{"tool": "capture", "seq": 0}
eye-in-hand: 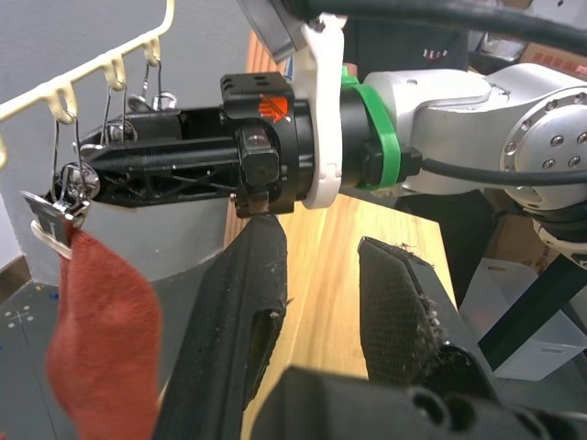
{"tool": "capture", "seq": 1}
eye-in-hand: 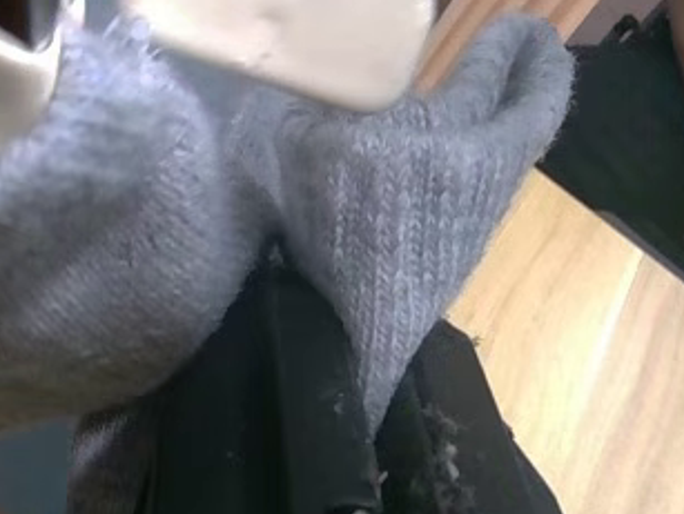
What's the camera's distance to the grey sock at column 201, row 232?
Approx. 6.7cm.
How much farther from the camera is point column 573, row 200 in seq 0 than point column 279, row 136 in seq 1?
12.4cm.
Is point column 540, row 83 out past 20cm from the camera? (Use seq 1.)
No.
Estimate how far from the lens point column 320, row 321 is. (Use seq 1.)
Approx. 6.6cm.
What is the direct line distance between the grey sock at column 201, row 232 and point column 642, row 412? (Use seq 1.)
Approx. 33.2cm.
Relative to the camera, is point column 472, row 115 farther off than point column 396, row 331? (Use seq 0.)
Yes.
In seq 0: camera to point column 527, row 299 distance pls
Approx. 86.5cm.
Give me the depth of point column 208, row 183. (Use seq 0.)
Approx. 13.9cm.
